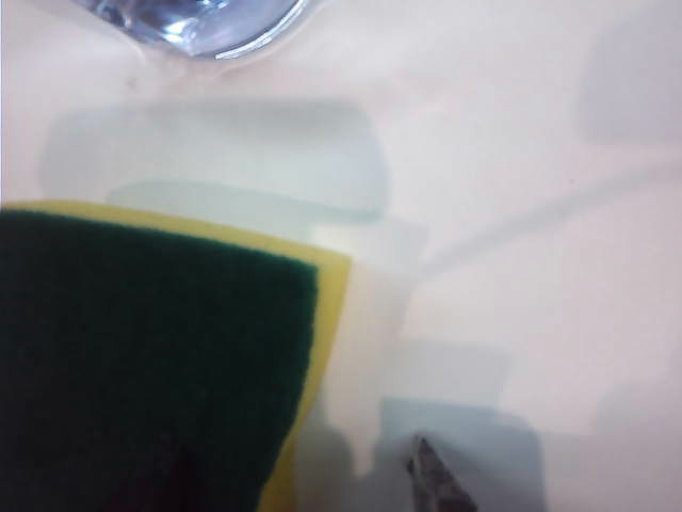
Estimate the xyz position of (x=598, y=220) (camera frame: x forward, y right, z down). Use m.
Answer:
(0.093, 0.048, -0.007)

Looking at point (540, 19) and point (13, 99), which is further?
point (13, 99)

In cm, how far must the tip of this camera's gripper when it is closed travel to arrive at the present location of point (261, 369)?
1.7

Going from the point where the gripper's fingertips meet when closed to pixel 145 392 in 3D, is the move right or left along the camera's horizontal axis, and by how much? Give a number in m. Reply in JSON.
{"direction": "left", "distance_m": 0.033}

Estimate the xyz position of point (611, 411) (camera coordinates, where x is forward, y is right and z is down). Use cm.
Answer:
(9.4, 5.1, 3.0)

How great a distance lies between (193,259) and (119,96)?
4.6cm

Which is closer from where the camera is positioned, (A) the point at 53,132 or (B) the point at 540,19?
(B) the point at 540,19

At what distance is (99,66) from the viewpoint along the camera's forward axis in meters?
0.116

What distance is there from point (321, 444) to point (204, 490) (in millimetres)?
26

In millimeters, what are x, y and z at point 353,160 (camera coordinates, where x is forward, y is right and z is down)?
(103, 1, -20)

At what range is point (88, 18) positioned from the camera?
116 millimetres

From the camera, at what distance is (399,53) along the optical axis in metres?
0.100

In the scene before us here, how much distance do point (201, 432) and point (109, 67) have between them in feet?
0.282

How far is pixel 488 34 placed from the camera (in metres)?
0.096

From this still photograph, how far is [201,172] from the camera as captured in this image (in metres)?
0.111

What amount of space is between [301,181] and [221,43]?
1.38 inches

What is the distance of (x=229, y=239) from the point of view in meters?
0.110

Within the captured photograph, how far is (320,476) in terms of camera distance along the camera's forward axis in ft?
0.351

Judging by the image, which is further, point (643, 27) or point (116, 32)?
point (116, 32)

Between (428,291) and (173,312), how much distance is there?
0.053 m

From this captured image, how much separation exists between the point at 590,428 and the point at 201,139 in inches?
3.99

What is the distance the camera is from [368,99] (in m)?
0.102

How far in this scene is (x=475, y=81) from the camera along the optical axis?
0.097m

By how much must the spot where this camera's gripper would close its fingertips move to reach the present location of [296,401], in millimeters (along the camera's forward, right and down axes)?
(9, -2, -5)
